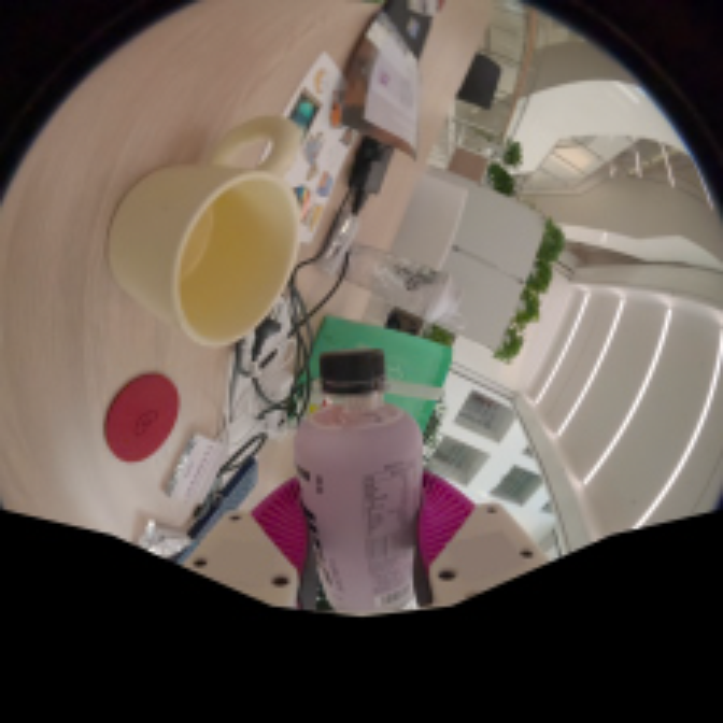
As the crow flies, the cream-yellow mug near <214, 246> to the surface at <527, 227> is 3.051 m.
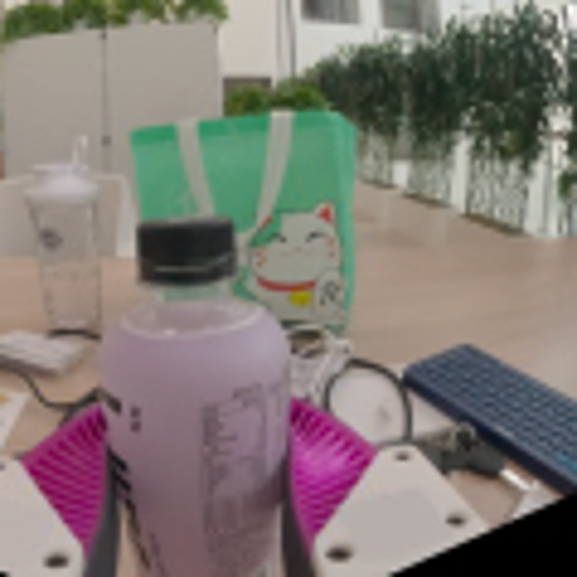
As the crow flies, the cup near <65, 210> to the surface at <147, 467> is 0.395 m.
